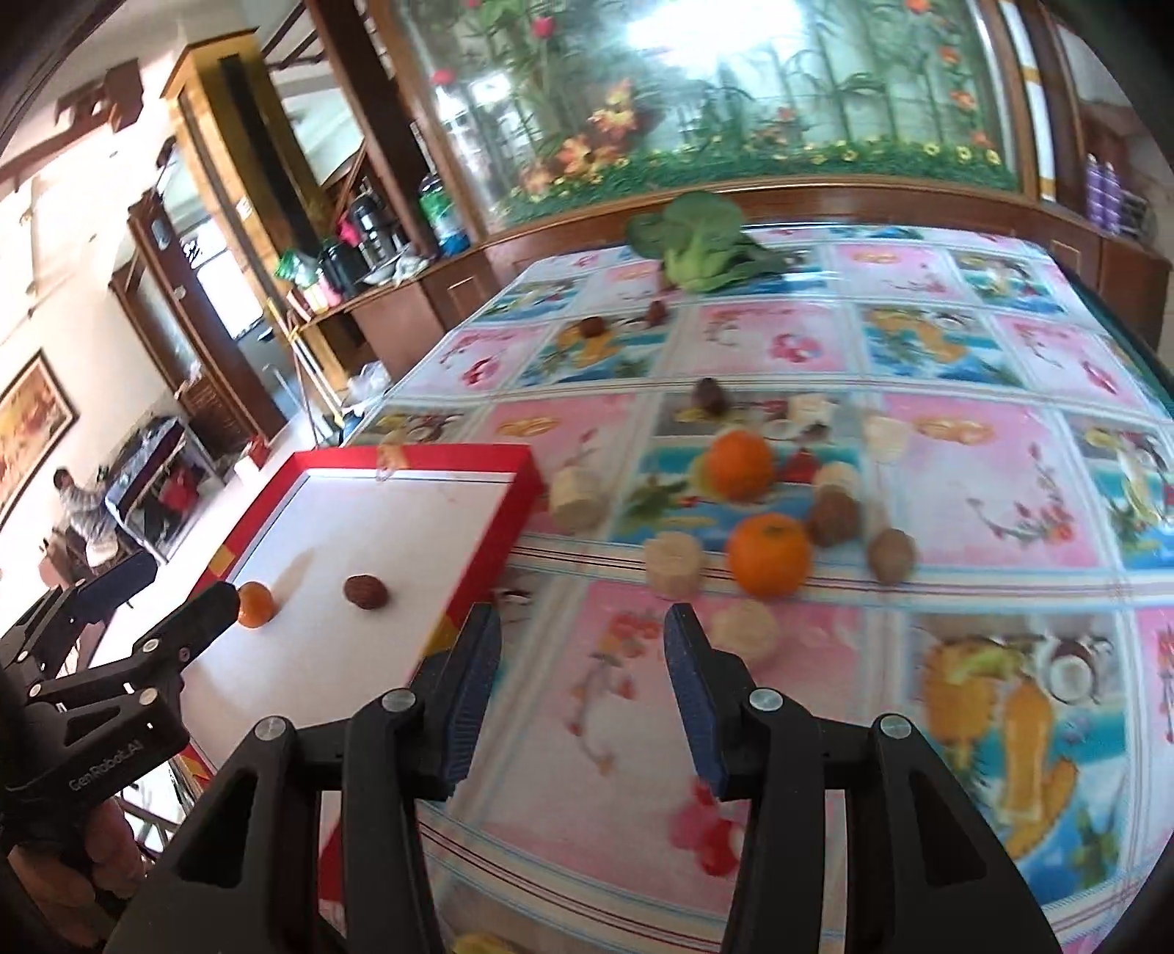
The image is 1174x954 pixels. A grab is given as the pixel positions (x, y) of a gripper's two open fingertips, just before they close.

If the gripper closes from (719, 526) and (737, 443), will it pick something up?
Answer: Yes

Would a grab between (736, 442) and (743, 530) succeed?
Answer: Yes

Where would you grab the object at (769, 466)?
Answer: [[699, 514], [788, 457]]

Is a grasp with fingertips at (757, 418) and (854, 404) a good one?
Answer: Yes

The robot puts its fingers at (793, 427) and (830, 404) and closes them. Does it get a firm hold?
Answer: Yes

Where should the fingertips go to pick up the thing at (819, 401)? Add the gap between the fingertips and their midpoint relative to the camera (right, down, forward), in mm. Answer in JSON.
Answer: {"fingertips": [[779, 416], [839, 415]], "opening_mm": 37, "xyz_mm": [132, -47, 237]}

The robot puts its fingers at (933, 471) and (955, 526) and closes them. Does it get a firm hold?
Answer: No

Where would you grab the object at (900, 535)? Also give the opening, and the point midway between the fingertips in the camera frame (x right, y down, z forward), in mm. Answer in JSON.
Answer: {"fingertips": [[836, 572], [933, 556]], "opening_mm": 48, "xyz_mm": [129, 29, 158]}

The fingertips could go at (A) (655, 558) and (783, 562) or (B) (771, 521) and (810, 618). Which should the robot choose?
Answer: B

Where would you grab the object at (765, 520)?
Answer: [[703, 571], [834, 570]]

